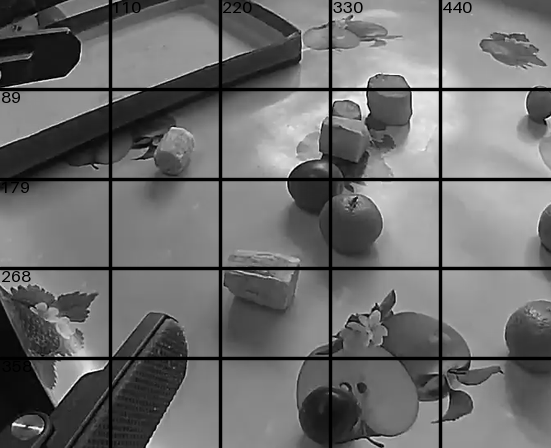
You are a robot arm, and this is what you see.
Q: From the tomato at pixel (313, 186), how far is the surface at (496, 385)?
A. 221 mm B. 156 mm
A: B
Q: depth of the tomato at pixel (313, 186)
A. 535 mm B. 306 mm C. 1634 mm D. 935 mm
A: B
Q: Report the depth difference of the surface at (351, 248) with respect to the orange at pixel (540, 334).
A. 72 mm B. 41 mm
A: A
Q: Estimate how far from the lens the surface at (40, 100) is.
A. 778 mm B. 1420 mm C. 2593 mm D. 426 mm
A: D
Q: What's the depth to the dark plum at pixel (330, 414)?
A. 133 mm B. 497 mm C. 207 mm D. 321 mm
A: C
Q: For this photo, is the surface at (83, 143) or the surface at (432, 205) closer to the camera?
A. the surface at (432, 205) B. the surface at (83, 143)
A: A
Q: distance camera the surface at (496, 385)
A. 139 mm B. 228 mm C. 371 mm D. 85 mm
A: B
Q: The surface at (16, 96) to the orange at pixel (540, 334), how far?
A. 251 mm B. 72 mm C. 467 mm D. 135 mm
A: C
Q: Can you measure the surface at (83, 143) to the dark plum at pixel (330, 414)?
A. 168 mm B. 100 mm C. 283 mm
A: C
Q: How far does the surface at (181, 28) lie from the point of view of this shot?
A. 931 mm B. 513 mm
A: B
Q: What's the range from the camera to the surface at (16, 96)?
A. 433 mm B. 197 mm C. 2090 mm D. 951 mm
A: A
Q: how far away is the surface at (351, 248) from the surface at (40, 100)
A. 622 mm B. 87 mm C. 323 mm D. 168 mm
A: C
